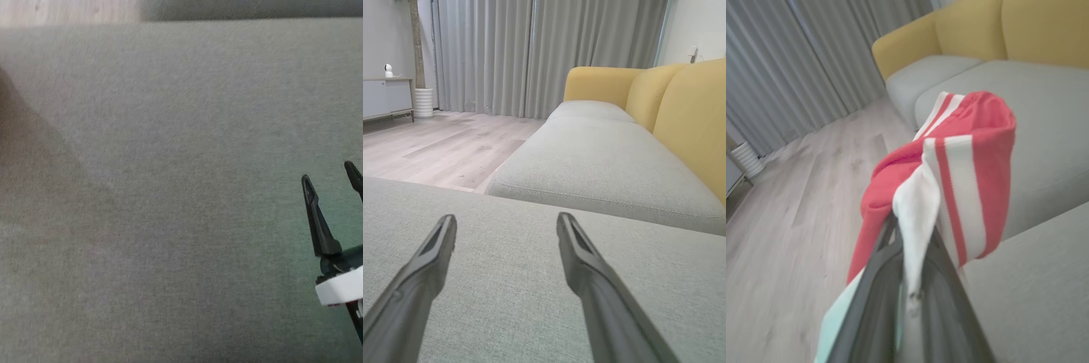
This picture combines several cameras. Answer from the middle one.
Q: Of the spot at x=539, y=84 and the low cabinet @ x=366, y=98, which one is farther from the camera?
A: spot at x=539, y=84
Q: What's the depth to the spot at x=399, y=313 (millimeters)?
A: 56
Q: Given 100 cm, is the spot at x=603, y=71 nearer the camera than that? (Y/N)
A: N
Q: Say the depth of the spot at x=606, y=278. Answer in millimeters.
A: 75
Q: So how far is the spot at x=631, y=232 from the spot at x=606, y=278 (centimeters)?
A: 31.2
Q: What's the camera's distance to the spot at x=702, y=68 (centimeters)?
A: 107.2
